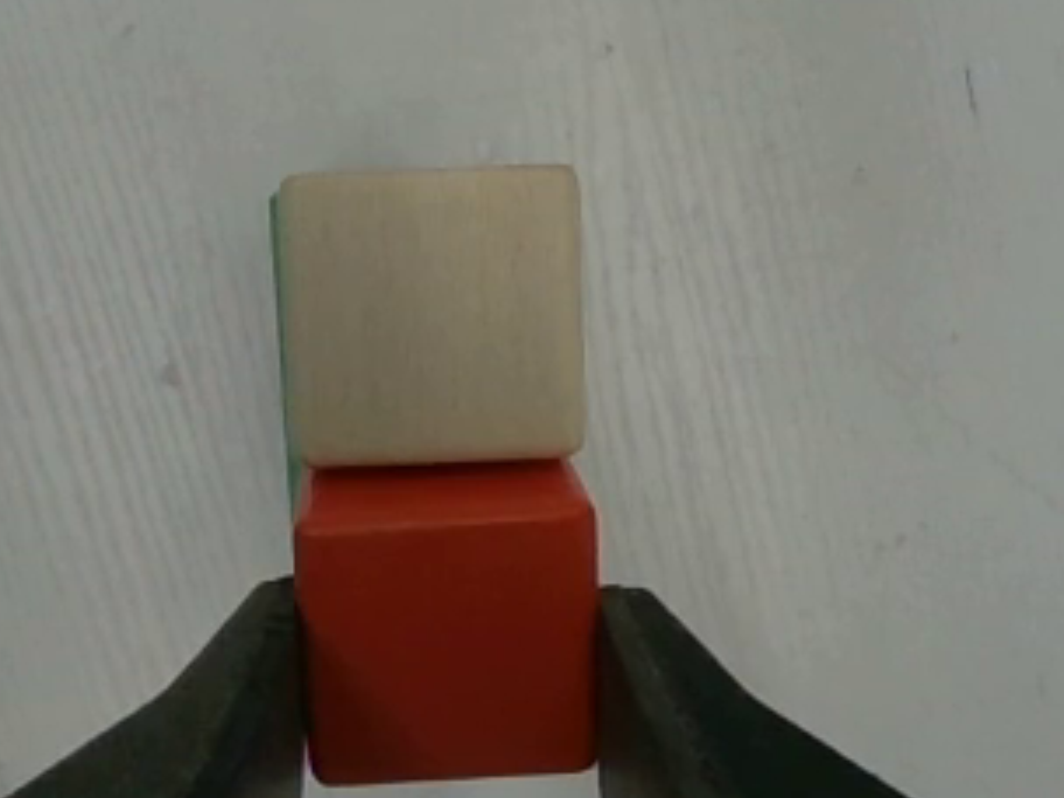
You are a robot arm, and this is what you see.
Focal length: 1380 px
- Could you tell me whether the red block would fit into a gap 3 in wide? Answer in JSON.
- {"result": true}
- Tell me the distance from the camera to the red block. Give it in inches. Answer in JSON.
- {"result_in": 5.1}
